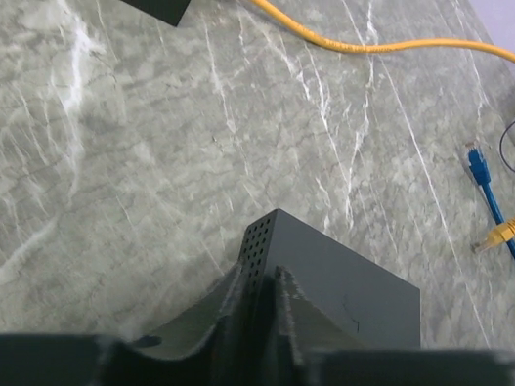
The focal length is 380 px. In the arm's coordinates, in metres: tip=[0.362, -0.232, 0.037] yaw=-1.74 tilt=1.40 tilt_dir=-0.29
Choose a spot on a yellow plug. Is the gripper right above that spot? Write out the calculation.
Yellow plug: at (504, 232)
Where the gripper would land: (262, 272)
Offset right in the picture ≈ 0.222 m
Offset up in the picture ≈ 0.085 m
Picture right, in the arm's axes = (cos(yaw), sin(yaw)) = (cos(-1.74), sin(-1.74)) = (-0.168, -0.986)
Picture up, in the arm's axes = (-sin(yaw), cos(yaw)) = (0.986, -0.168)
Move = offset right × picture right + offset up × picture up = 0.222 × (-0.168, -0.986) + 0.085 × (0.986, -0.168) = (0.047, -0.233) m
New position = tip + move = (0.362, -0.232) + (0.047, -0.233) = (0.409, -0.465) m
Length of the move = √(0.047² + (-0.233)²) = 0.238 m
Lined up (within 0.02 m)? 0.238 ≥ 0.02, so no
